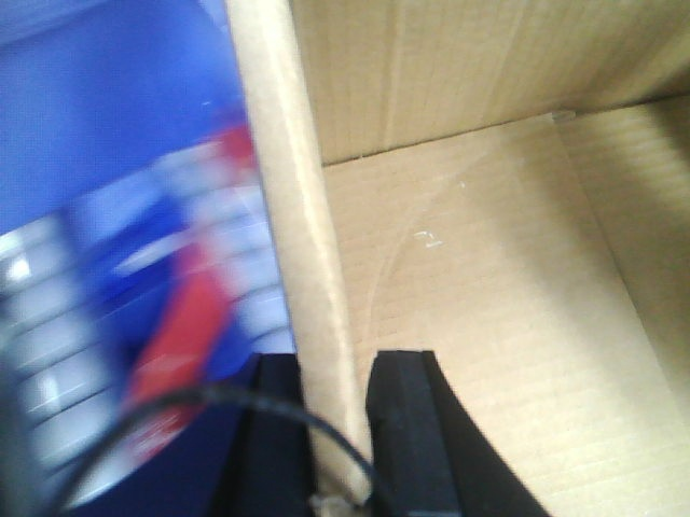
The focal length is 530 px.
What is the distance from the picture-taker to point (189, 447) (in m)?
0.08

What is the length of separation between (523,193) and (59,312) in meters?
0.32

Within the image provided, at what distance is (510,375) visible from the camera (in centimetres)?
28.6

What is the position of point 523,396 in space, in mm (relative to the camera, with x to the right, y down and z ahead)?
(100, 85, 282)

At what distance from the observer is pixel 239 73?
107 millimetres

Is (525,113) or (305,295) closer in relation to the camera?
(305,295)

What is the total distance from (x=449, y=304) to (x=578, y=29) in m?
0.15

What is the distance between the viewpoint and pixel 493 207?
31.7 cm

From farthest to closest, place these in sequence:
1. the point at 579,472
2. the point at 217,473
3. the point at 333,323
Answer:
the point at 579,472 > the point at 333,323 > the point at 217,473

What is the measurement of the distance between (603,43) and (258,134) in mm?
247

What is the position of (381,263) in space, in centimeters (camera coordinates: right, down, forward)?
(2.8, 1.7, 31.5)

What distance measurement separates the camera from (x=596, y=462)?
10.83 inches

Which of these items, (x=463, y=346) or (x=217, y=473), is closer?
(x=217, y=473)

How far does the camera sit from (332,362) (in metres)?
0.09

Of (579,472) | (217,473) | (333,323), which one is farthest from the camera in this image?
(579,472)

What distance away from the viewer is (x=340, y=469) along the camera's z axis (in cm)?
8.1

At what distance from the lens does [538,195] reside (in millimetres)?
325

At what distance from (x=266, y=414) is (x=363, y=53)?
0.19m

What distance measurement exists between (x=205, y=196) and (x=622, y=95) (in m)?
0.28

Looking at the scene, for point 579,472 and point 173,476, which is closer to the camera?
point 173,476

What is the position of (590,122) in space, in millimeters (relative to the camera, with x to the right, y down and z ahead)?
(150, -66, 315)

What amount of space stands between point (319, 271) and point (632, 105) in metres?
0.29

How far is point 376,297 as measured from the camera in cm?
30.5
